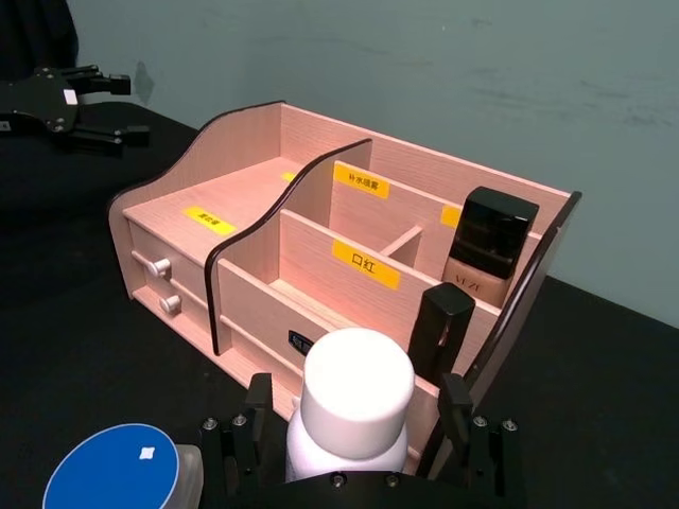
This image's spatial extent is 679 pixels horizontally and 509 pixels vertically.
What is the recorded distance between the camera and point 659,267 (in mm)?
386

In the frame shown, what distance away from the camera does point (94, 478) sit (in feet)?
0.591

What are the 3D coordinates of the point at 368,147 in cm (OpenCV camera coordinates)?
(2.7, -9.1, 35.4)

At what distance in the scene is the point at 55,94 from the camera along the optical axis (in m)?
0.353

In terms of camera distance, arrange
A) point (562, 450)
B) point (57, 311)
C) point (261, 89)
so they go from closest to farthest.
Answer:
point (562, 450), point (57, 311), point (261, 89)

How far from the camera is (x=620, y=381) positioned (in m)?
0.325

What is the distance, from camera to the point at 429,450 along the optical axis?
18.7cm

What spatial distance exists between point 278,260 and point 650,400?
0.300 m

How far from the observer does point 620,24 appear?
1.093ft

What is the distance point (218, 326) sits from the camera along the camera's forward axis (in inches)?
11.41

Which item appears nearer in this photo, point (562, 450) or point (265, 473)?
point (265, 473)

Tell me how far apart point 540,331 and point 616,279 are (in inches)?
4.61

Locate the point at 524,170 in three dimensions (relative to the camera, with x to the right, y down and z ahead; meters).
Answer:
(0.192, -0.086, 0.424)

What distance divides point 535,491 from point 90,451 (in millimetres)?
245

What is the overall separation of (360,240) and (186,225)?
0.134 metres

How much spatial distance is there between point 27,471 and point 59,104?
28.0 cm

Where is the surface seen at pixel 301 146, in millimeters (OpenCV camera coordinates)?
(-34, -106, 409)

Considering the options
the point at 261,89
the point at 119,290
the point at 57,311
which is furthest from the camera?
the point at 261,89

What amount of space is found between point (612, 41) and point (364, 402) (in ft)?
1.232

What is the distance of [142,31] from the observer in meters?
0.718

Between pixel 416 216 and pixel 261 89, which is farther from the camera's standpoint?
pixel 261 89

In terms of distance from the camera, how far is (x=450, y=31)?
413 millimetres

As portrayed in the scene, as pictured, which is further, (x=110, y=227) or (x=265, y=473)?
(x=110, y=227)
